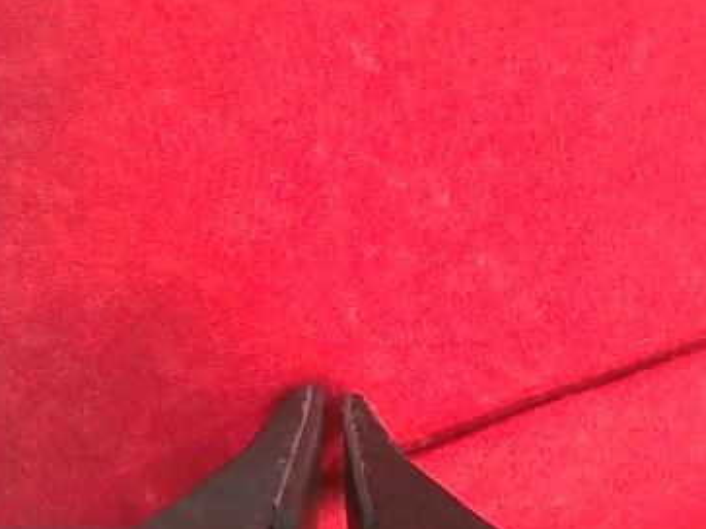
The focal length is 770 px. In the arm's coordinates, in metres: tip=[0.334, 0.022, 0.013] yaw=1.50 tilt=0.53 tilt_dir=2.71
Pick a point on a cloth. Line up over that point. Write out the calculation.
Cloth: pixel (135, 141)
Spot straight below the gripper: (325, 406)
Offset right in the image ≈ -0.032 m
Offset up in the image ≈ 0.052 m
Image right, in the arm's axes = (cos(yaw), sin(yaw)) = (cos(1.50), sin(1.50)) = (0.071, 0.997)
Image up, in the arm's axes = (-sin(yaw), cos(yaw)) = (-0.997, 0.071)
Move = offset right × image right + offset up × image up = -0.032 × (0.071, 0.997) + 0.052 × (-0.997, 0.071) = (-0.054, -0.028) m
New position = tip + move = (0.334, 0.022) + (-0.054, -0.028) = (0.280, -0.006) m
Length of the move = √((-0.054)² + (-0.028)²) = 0.061 m
Already lined up (within 0.02 m)? 0.061 ≥ 0.02, so no
